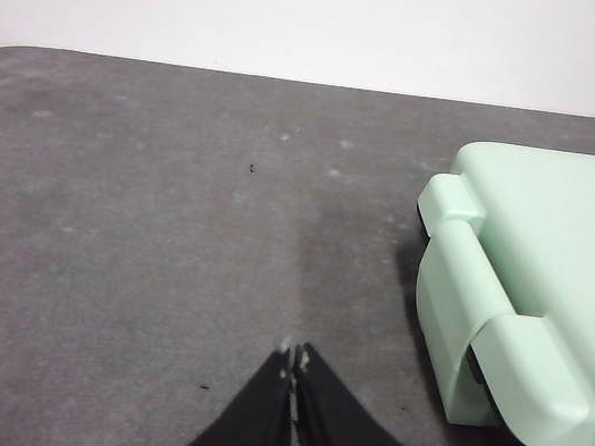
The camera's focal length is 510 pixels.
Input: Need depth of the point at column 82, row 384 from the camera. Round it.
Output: 24 centimeters.
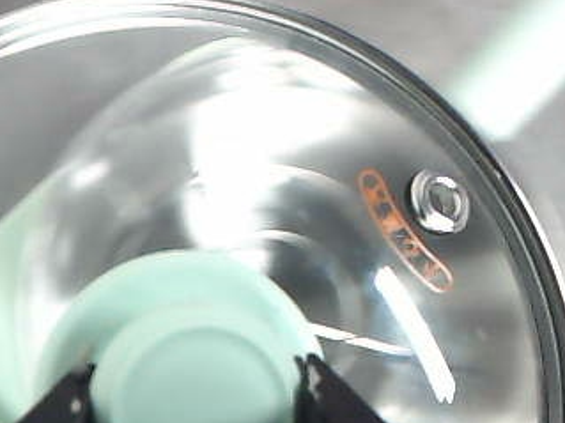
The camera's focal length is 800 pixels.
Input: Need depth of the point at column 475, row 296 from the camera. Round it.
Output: 19 centimeters.
